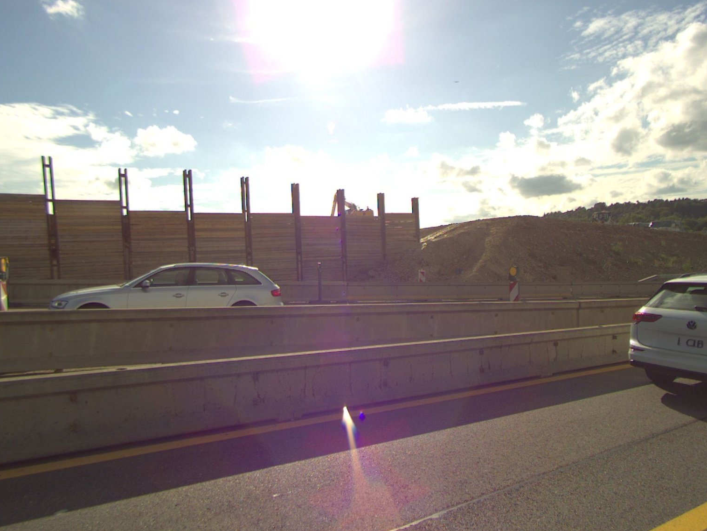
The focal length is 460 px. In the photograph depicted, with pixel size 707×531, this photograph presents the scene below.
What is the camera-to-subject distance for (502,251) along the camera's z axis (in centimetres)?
2933

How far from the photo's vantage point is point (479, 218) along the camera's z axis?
34.7 metres

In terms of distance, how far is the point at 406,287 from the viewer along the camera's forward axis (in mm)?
19454

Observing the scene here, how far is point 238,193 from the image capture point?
2526cm

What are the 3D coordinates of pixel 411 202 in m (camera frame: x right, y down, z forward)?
(4.01, -4.20, 32.33)

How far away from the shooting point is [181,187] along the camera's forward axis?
23548 millimetres

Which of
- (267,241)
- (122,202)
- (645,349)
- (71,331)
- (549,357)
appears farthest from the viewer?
(267,241)

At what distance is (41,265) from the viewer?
20182 millimetres

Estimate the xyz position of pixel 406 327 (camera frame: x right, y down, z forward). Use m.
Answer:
(0.96, 1.08, 8.32)

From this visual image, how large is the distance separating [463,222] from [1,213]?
29.2m

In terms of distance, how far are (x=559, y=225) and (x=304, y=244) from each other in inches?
856

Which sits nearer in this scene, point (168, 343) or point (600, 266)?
point (168, 343)

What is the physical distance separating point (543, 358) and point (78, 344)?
6.42 meters

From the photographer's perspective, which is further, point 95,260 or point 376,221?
point 376,221

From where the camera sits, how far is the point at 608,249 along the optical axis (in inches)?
1419

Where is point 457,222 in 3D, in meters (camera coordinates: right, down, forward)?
(8.47, -3.41, 37.88)

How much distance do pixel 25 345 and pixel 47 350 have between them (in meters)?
0.25

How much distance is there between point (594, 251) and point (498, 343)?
107ft

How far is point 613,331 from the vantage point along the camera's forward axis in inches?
222

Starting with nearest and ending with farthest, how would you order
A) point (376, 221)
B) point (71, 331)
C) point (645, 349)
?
point (645, 349)
point (71, 331)
point (376, 221)

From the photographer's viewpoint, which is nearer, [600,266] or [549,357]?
[549,357]

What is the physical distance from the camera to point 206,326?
681 centimetres

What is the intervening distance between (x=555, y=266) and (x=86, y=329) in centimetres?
2873
